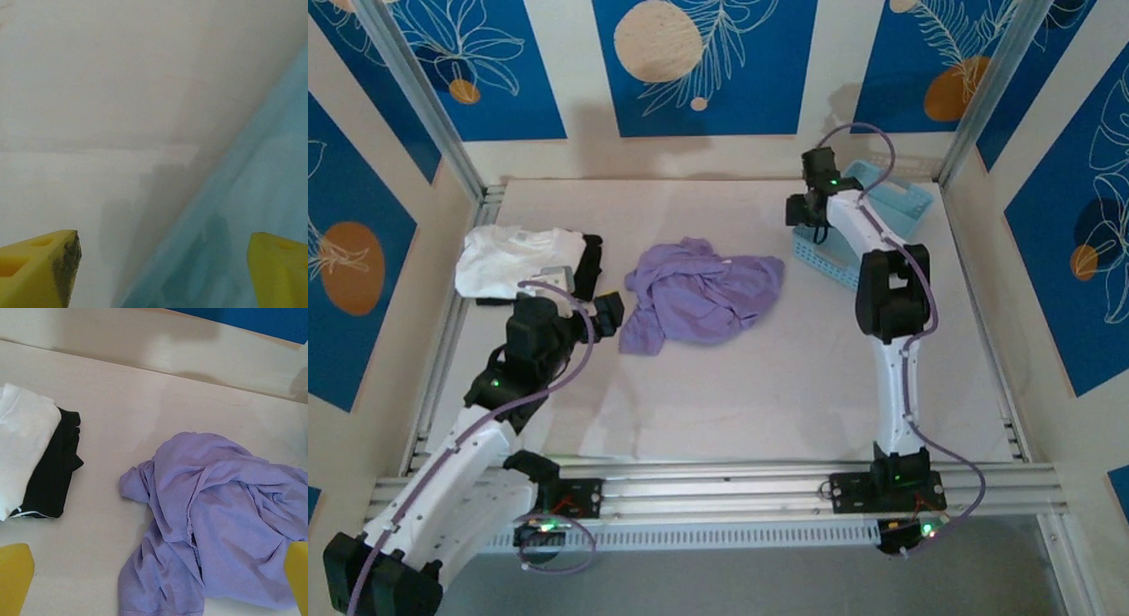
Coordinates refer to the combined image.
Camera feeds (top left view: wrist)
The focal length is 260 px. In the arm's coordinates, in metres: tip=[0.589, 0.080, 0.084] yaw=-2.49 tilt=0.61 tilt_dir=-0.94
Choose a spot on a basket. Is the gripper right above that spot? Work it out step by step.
Basket: pixel (305, 165)
Going straight down, the gripper lands at: (163, 222)
Offset right in the image ≈ 0.088 m
Offset up in the image ≈ 0.035 m
Image right, in the arm's axes = (cos(yaw), sin(yaw)) = (cos(-2.49), sin(-2.49)) = (-0.795, -0.606)
Image up, in the arm's axes = (-sin(yaw), cos(yaw)) = (0.606, -0.795)
Move = offset right * image right + offset up * image up = 0.088 * (-0.795, -0.606) + 0.035 * (0.606, -0.795) = (-0.049, -0.081) m
Target = tip + move = (0.589, 0.080) + (-0.049, -0.081) = (0.540, -0.001) m
Distance to move = sqrt((-0.049)^2 + (-0.081)^2) = 0.095 m
Lined up (within 0.02 m)? 0.095 >= 0.02, so no
